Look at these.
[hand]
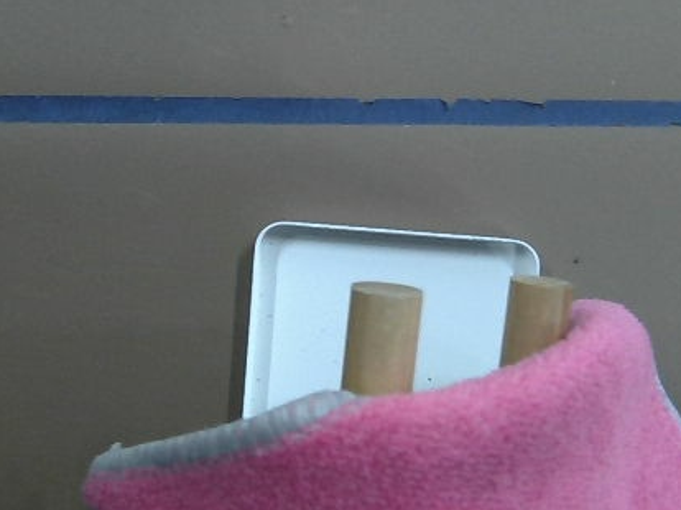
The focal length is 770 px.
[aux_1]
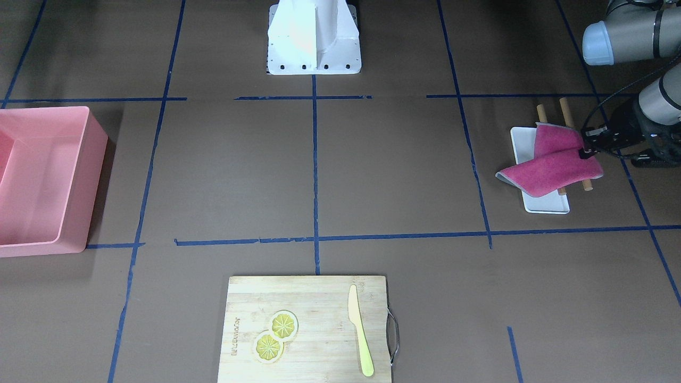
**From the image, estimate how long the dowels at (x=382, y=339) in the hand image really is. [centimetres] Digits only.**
2

